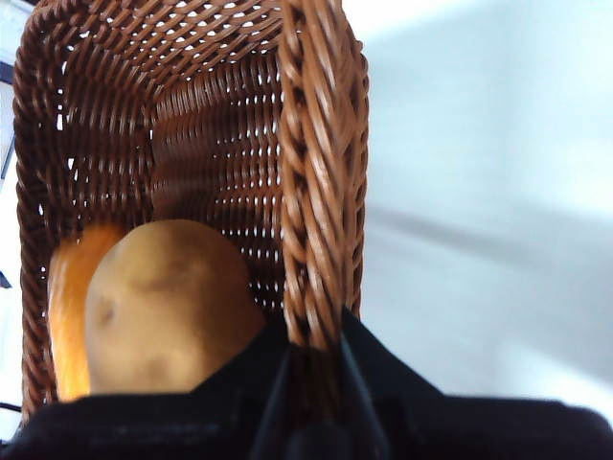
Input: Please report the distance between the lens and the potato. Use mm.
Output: Roughly 150 mm.
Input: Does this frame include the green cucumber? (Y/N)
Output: N.
